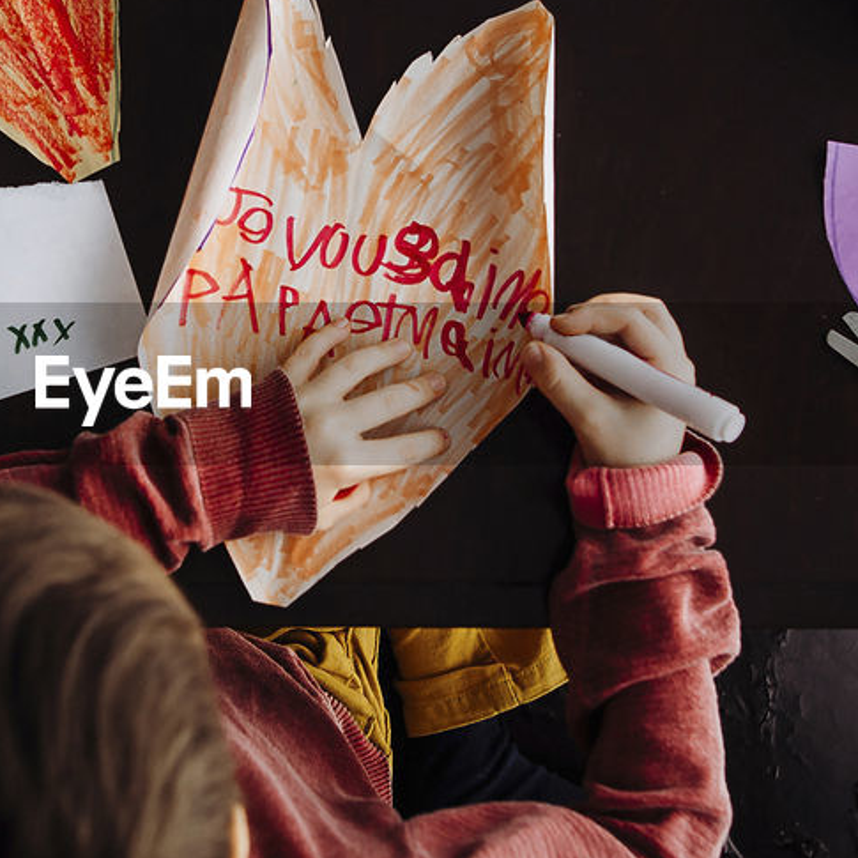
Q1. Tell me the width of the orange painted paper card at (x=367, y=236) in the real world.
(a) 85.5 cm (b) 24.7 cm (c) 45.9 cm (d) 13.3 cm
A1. d

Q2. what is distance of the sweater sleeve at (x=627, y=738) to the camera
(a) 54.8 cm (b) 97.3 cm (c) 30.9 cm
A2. a

